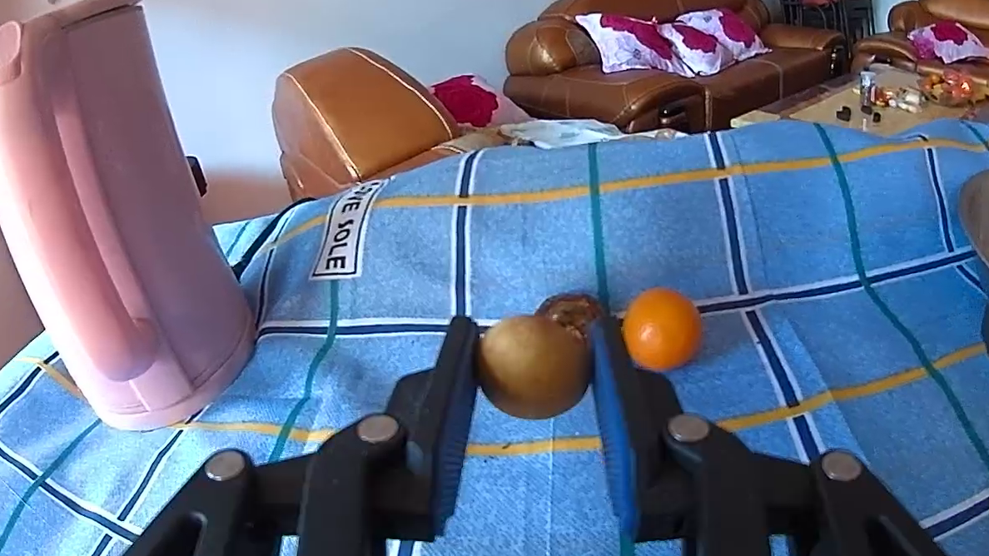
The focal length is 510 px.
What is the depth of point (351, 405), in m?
0.217
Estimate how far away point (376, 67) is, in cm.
124.0
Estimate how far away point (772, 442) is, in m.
0.175
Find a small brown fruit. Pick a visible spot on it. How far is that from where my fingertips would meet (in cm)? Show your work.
Where the fingertips would meet: at (532, 337), depth ≈ 13.1 cm
Small brown fruit: at (531, 362), depth ≈ 10.6 cm
Ahead = object depth - fingertip depth = 10.6 - 13.1 = -2.5 cm
Right of the fingertips ≈ 0.0 cm
Down from the fingertips ≈ -0.1 cm
Distance = sqrt(ahead^2 + right^2 + down^2) = sqrt((-2.5)^2 + 0.0^2 + (-0.1)^2) = 2.5 cm
